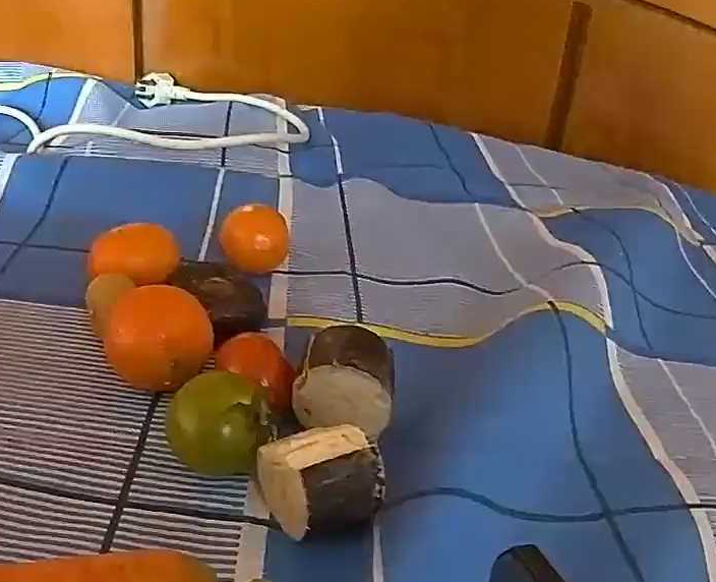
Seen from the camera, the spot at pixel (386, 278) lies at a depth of 32 centimetres.
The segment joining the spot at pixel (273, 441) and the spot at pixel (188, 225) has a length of 18 centimetres.
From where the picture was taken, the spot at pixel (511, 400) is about 24 centimetres away.
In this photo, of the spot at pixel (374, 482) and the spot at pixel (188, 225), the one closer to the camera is the spot at pixel (374, 482).
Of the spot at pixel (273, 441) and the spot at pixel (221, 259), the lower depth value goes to the spot at pixel (273, 441).
